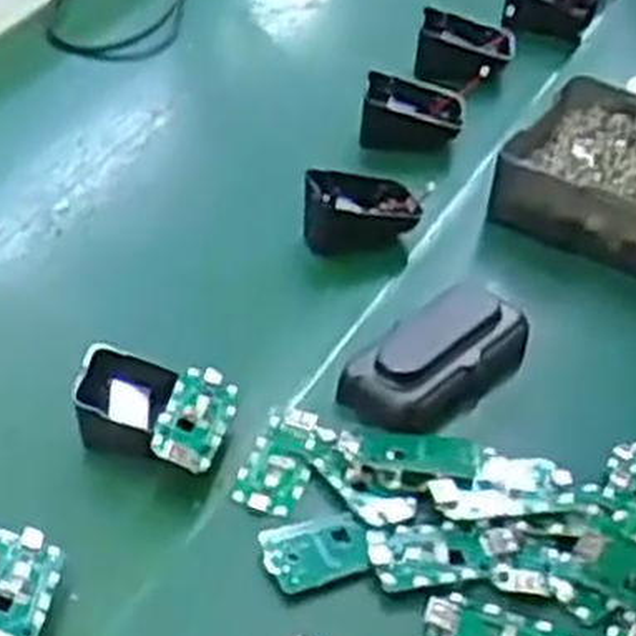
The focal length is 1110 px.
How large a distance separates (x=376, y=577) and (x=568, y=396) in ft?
0.927

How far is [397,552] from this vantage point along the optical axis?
49.9cm

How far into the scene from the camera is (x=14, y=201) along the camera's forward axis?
0.705 m

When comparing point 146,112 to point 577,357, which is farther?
point 146,112

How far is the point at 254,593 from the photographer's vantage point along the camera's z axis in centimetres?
48.1

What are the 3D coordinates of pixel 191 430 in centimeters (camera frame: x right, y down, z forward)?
(-6.2, 5.5, 53.5)

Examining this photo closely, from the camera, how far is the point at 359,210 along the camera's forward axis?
684mm

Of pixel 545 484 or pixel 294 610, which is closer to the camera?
pixel 294 610

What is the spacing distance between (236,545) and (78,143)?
1.244 feet

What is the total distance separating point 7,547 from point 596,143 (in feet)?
1.487

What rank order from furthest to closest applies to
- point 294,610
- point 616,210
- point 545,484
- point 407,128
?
point 407,128 > point 616,210 > point 545,484 > point 294,610

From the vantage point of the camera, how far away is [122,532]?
509 millimetres

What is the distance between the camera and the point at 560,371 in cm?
71.9

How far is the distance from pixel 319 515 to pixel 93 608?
11.2cm

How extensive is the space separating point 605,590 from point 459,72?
46.0 cm

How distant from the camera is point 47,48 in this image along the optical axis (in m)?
0.853

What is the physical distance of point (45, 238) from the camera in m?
0.694

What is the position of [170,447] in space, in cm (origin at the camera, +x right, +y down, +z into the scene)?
(-7.0, 6.2, 51.9)

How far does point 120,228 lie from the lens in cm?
72.2

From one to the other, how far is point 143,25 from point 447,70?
0.811 feet

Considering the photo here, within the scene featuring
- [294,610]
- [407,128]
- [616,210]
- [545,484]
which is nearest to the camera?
[294,610]

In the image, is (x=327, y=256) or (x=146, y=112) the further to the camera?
(x=146, y=112)

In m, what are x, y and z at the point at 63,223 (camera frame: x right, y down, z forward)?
(-0.163, -0.061, 0.700)
